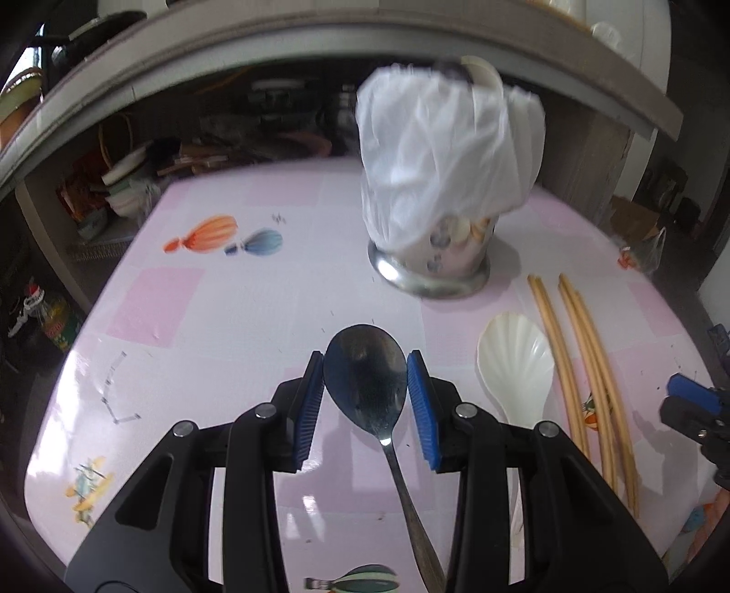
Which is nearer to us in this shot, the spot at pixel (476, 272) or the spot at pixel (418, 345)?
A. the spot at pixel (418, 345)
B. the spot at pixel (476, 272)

A

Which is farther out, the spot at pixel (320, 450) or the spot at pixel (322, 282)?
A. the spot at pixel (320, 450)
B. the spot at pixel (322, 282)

B

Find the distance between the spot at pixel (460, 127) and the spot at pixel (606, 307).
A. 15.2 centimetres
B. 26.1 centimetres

B

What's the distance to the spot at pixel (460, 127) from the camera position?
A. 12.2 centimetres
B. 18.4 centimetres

A

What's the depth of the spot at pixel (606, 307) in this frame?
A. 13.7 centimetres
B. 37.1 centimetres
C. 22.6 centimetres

C

